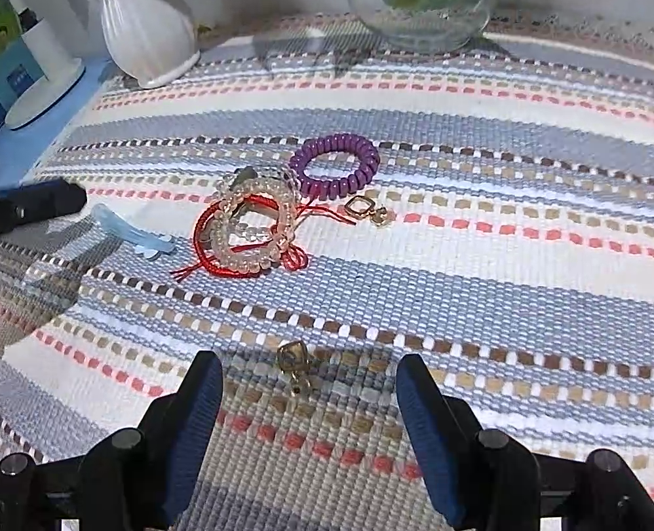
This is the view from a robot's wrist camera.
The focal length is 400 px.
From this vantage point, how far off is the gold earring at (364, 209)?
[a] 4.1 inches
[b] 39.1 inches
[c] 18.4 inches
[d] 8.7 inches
[d]
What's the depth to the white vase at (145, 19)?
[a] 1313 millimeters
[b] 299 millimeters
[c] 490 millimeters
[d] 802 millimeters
[b]
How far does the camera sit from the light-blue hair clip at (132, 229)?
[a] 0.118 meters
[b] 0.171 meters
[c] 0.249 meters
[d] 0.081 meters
[c]
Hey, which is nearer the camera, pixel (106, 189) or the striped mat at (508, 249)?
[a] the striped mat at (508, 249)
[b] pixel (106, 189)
[a]
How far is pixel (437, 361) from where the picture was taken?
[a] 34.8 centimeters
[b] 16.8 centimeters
[b]
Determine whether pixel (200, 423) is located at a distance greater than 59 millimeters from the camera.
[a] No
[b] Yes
[b]
